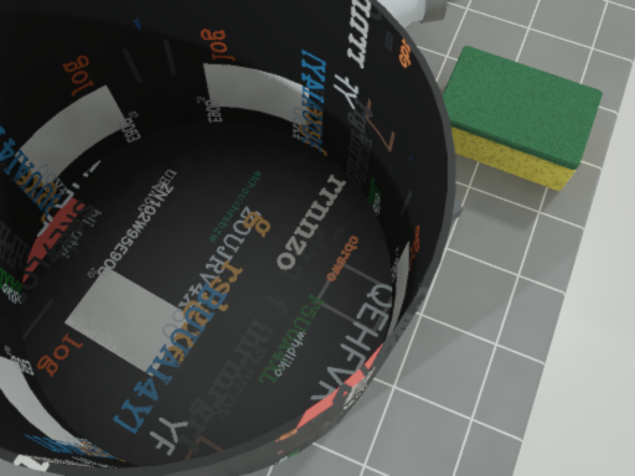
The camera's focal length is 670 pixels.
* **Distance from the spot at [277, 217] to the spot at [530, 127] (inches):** 6.1 inches
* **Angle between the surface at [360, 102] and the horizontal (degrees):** 87°
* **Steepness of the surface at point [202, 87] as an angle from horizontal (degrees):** 87°
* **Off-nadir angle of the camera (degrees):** 23°
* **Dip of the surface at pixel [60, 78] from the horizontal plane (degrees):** 87°
